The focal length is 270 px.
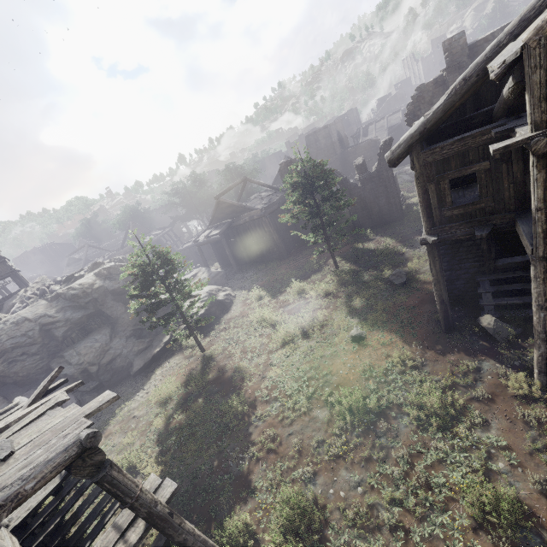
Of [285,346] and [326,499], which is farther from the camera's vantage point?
[285,346]

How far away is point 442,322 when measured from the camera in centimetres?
1122

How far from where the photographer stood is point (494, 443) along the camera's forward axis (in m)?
7.32

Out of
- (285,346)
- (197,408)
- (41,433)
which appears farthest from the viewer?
(285,346)

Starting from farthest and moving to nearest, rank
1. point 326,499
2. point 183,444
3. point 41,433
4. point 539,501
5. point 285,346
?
point 285,346, point 183,444, point 326,499, point 539,501, point 41,433

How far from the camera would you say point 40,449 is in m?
5.05

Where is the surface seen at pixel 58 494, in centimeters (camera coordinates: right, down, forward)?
(-640, 658, 815)

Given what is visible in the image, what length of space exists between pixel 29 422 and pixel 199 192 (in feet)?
169

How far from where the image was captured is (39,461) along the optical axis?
4.70 metres

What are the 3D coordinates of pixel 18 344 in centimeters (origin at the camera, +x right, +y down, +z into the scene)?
(-1621, 448, 1738)

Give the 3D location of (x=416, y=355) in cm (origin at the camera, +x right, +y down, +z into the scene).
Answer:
(572, 330, 1093)

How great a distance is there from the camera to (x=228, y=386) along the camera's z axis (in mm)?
13516

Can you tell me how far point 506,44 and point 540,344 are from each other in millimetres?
7781

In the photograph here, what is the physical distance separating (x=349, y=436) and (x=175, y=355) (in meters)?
13.0

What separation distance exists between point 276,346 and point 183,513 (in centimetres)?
780

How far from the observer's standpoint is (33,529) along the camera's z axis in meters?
7.44

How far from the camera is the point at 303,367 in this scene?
1258 cm

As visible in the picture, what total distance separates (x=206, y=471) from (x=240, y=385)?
12.7 ft

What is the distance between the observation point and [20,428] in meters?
6.00

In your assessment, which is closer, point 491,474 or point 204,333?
point 491,474

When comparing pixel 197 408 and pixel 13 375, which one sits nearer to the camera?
pixel 197 408

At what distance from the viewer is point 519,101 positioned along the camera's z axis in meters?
6.48

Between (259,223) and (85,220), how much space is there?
71.5m
